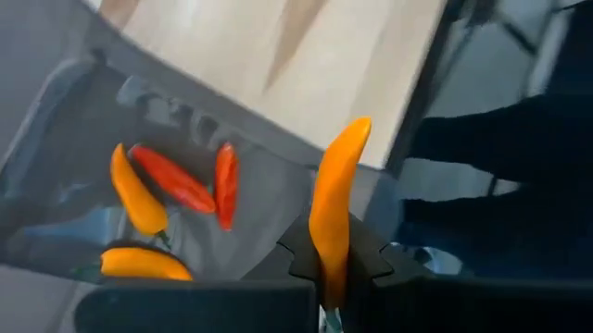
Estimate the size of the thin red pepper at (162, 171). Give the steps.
Physical span ≈ 6.2 cm
Edges: (131, 148), (214, 210)
Span in the image = √((214 − 131)² + (210 − 148)²) = 104 px
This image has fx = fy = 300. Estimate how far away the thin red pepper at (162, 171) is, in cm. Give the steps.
Distance from the camera = focal length × physical span ÷ span in the image = 300 × 6.2 ÷ 104 = 17.9 cm
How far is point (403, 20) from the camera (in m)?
0.26
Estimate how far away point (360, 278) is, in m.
0.06
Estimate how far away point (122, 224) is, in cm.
18.3
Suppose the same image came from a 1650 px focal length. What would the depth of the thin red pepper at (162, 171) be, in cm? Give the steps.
Distance from the camera = focal length × physical span ÷ span in the image = 1650 × 6.2 ÷ 104 = 98.4 cm
